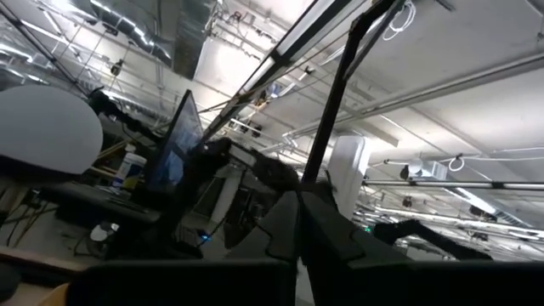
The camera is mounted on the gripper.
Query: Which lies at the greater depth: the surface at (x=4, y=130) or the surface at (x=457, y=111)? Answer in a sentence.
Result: The surface at (x=457, y=111) is the more distant one.
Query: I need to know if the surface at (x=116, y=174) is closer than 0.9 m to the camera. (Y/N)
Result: N
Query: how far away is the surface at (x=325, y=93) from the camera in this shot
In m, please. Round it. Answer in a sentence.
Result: That's 3.5 m.
